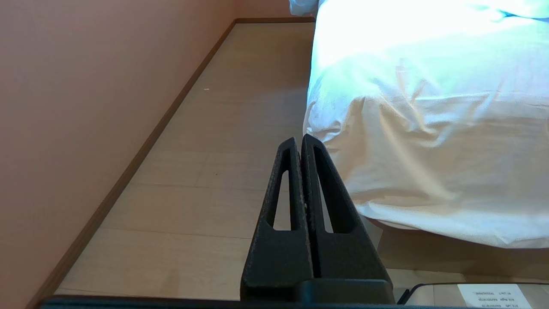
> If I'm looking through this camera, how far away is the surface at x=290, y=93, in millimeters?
The surface at x=290, y=93 is at a depth of 1391 mm.
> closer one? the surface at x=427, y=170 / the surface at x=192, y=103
Of the surface at x=427, y=170 and the surface at x=192, y=103, the one in front from the camera's view is the surface at x=427, y=170.
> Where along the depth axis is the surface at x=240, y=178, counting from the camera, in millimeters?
The surface at x=240, y=178 has a depth from the camera of 1012 mm.
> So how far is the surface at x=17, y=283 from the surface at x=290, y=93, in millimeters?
Measured point to point, the surface at x=17, y=283 and the surface at x=290, y=93 are 1178 mm apart.
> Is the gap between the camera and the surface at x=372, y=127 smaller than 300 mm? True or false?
False.
